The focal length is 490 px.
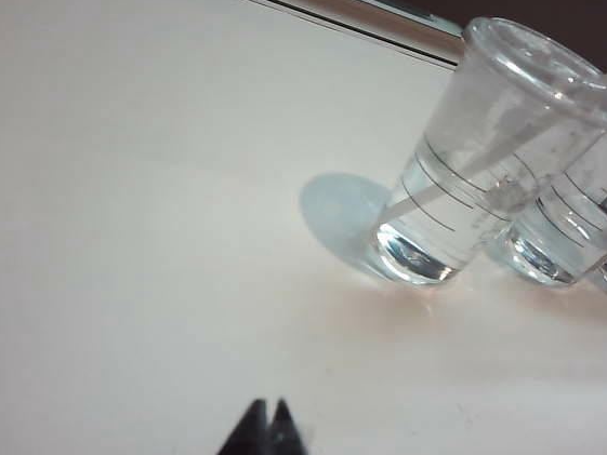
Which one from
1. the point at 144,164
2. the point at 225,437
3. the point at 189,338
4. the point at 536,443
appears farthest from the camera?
the point at 144,164

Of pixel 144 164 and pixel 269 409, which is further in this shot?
pixel 144 164

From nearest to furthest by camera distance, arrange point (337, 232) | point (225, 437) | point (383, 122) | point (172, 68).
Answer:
1. point (225, 437)
2. point (337, 232)
3. point (172, 68)
4. point (383, 122)

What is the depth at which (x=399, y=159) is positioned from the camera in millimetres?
436

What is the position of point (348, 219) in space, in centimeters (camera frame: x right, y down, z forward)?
(3.2, -0.5, 34.4)

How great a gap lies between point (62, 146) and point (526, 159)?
0.847 feet

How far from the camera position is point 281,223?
12.40 inches

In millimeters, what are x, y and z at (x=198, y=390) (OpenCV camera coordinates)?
(-46, 71, 217)

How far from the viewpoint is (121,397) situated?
0.666 feet

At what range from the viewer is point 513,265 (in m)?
0.381

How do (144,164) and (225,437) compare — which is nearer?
(225,437)

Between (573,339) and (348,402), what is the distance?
19.6 centimetres

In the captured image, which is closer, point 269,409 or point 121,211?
point 269,409

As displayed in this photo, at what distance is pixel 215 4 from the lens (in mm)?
523

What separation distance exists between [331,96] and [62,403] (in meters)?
0.361

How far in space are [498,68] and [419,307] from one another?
0.487ft

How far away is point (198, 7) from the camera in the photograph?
19.89 inches

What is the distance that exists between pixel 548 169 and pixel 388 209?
10.0 cm

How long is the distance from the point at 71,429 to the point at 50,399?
1.5 centimetres

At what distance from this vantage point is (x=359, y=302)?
0.955 ft

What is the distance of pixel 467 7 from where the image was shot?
0.767m

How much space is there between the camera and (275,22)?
1.816ft

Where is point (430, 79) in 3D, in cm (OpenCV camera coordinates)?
(15.9, -18.7, 61.3)
